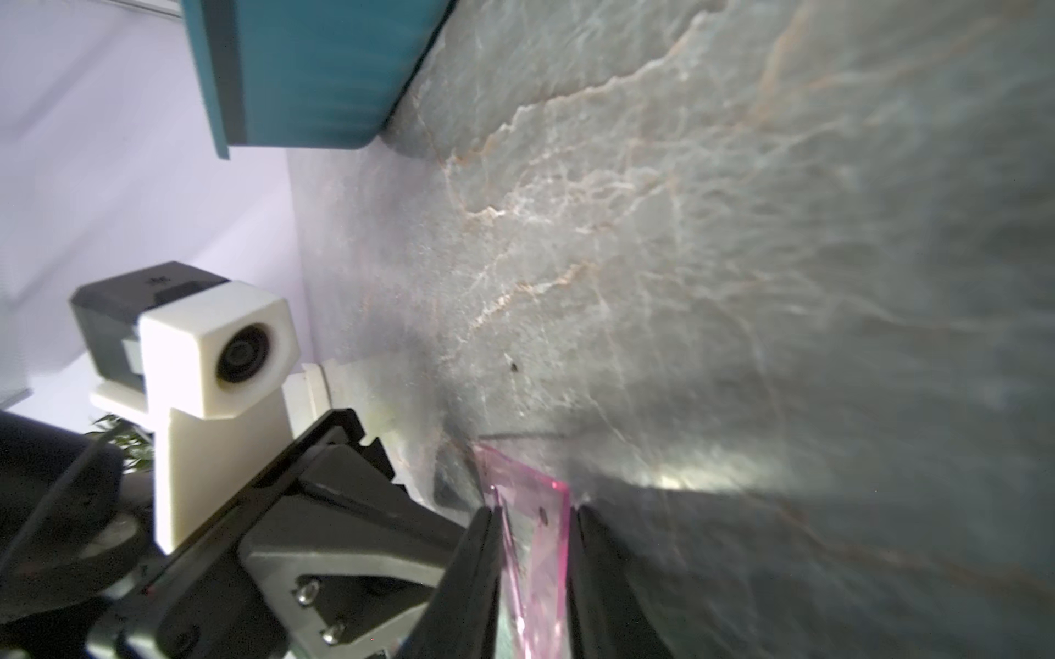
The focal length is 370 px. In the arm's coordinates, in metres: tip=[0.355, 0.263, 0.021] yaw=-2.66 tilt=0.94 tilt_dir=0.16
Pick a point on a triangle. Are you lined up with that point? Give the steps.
Triangle: at (537, 546)
Spot straight below the gripper: (566, 511)
Gap right in the picture ≈ -0.013 m
Gap up in the picture ≈ -0.020 m
Picture right, in the arm's axes = (cos(yaw), sin(yaw)) = (cos(-2.66), sin(-2.66)) = (-0.886, -0.463)
Picture up, in the arm's axes = (-sin(yaw), cos(yaw)) = (0.463, -0.886)
Move = gap right × picture right + gap up × picture up = -0.013 × (-0.886, -0.463) + (-0.020) × (0.463, -0.886) = (0.002, 0.024) m
New position = tip + move = (0.355, 0.263) + (0.002, 0.024) = (0.357, 0.287) m
Distance to move = √(0.002² + 0.024²) = 0.024 m
Lined up (within 0.02 m)? 0.024 ≥ 0.02, so no
